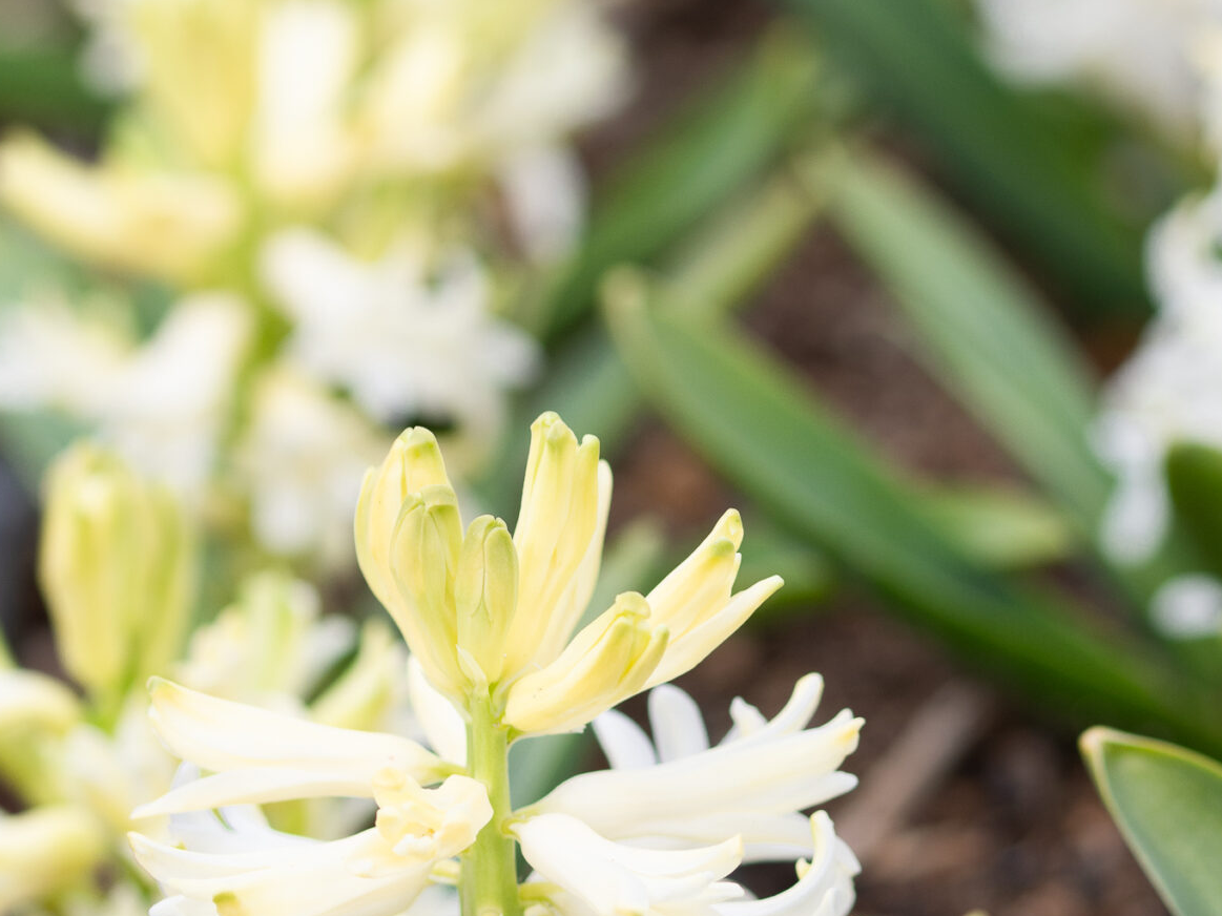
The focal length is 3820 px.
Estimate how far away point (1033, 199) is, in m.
0.73
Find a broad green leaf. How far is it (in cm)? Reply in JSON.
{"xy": [879, 517], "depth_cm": 60.0}
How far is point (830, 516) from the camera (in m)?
0.58
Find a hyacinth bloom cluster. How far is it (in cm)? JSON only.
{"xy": [484, 915], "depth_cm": 39.3}
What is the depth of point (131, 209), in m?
0.57
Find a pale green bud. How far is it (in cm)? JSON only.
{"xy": [415, 552], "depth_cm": 38.1}
